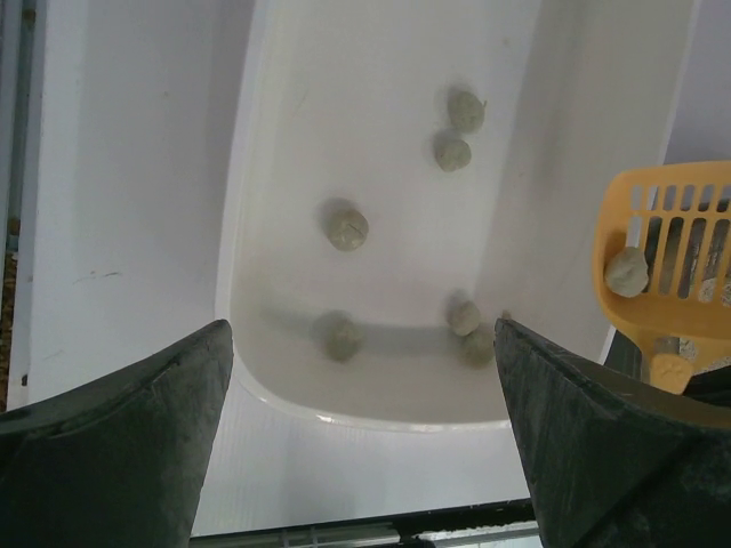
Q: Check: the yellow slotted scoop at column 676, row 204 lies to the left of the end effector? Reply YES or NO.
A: NO
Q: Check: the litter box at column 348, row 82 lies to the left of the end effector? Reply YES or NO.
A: YES
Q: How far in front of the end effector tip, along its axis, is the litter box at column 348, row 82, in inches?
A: About 10.3 inches.
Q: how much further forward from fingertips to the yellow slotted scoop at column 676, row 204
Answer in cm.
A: Roughly 10.7 centimeters.
